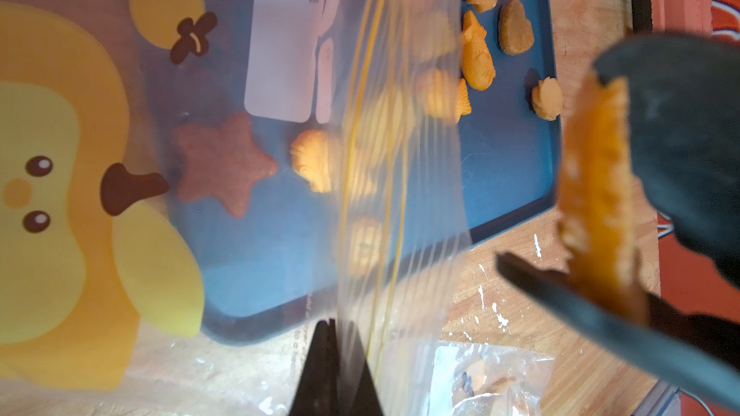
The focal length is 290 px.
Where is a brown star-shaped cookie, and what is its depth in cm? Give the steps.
Pixel: (225, 163)
Opposite edges: (185, 165), (277, 164)
Size in pixels = sqrt((277 - 185)^2 + (165 - 164)^2) = 92 px
Actual size: about 4.8 cm
Distance from the camera = focal length * actual size / size in pixels = 290 * 4.8 / 92 = 15.1 cm
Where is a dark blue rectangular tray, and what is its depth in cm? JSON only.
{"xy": [259, 301], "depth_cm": 17.0}
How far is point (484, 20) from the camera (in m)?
0.274
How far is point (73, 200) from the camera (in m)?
0.134
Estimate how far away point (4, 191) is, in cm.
12.3
